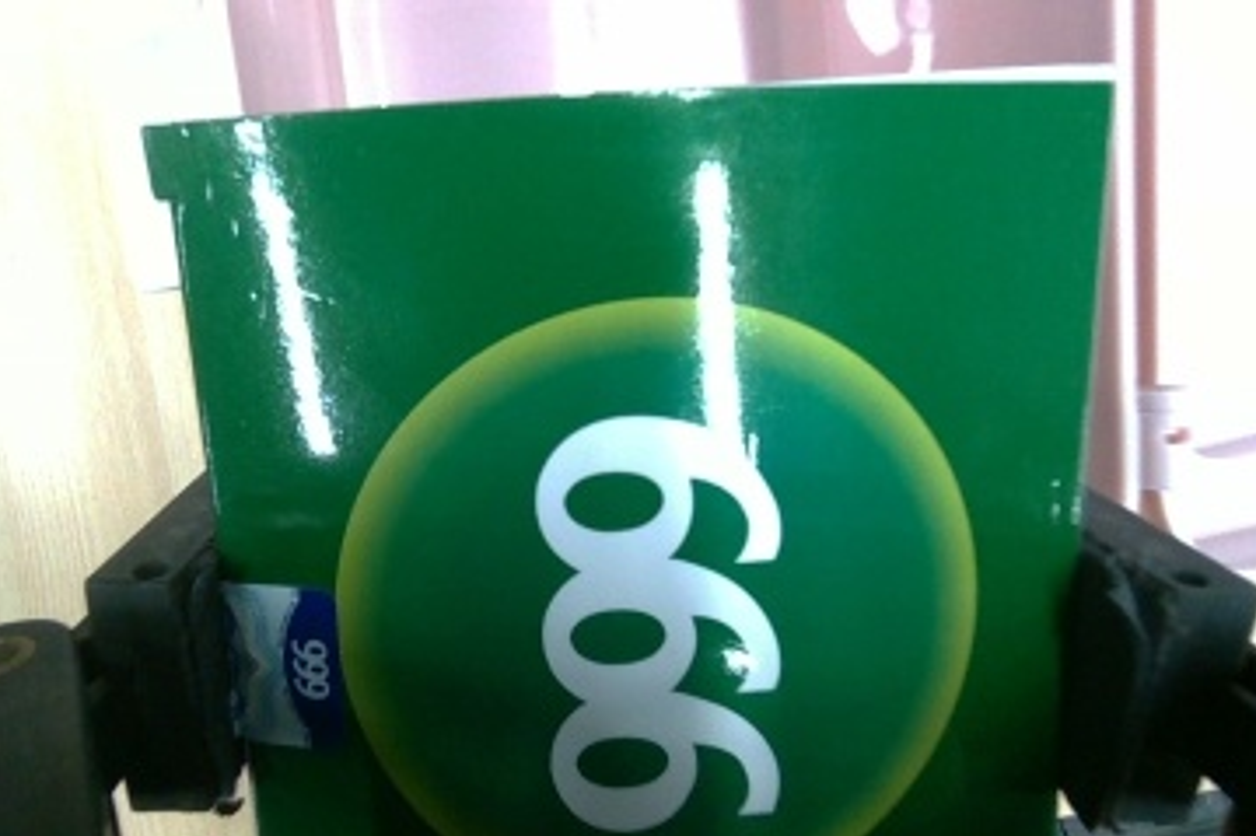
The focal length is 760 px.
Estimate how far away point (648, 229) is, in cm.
6.1
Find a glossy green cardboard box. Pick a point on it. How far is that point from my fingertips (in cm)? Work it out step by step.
Where the fingertips would meet: at (611, 463), depth ≈ 11.2 cm
Glossy green cardboard box: at (641, 348), depth ≈ 6.3 cm
Forward = object depth − fingertip depth = 6.3 − 11.2 = -4.9 cm
Right of the fingertips ≈ -0.1 cm
Down from the fingertips ≈ -1.2 cm
Total distance = √(forward² + right² + down²) = √((-4.9)² + (-0.1)² + (-1.2)²) = 5.0 cm
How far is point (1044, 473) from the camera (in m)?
0.066
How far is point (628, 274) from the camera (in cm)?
6.2
